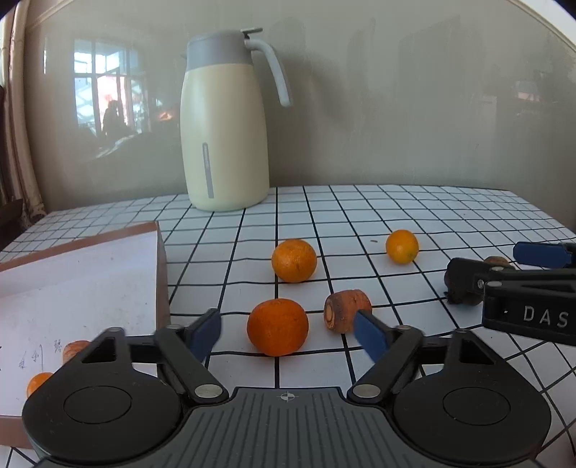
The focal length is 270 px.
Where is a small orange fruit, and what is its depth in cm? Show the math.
Position in the image: (403, 247)
Endpoints: (402, 229), (402, 264)
Size in pixels = 264 − 229 = 35 px
Actual size ≈ 3.4 cm
Distance = focal length × actual size ÷ size in pixels = 270 × 3.4 ÷ 35 = 26.2 cm
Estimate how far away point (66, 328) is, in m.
0.17
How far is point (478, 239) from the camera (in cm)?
29.4
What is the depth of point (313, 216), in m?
0.36
